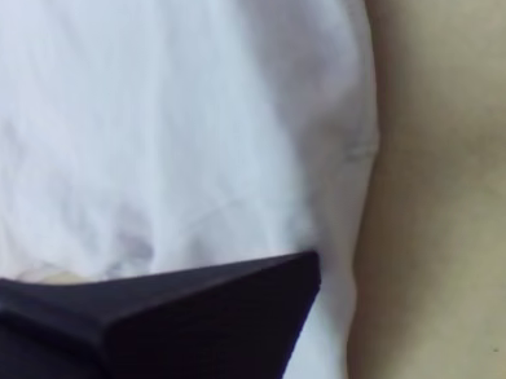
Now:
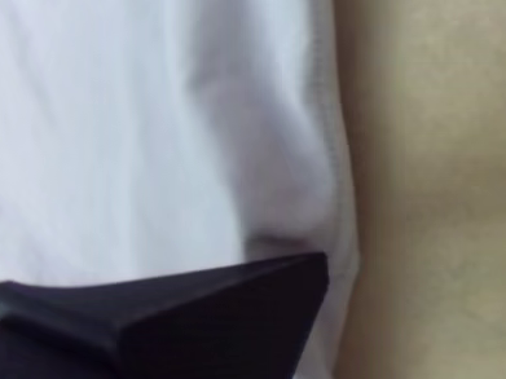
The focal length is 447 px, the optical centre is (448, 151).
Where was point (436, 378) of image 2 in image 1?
[458, 263]
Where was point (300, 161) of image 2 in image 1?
[324, 35]
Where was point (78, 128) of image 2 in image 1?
[104, 49]
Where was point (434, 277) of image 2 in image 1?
[454, 153]
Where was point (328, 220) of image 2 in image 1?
[350, 92]
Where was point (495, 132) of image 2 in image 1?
out of view
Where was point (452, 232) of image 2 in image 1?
[470, 105]
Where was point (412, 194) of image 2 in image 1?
[431, 70]
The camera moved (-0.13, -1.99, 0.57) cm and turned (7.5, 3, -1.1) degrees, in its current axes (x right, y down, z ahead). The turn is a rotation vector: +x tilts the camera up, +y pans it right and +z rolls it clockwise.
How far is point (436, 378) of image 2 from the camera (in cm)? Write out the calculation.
Match in image 1: (458, 263)
Lens distortion: too large to triangulate
Estimated depth ≈ 13.9 cm
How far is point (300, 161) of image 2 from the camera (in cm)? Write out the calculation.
Match in image 1: (324, 35)
Lens distortion: too large to triangulate
Estimated depth ≈ 11.3 cm
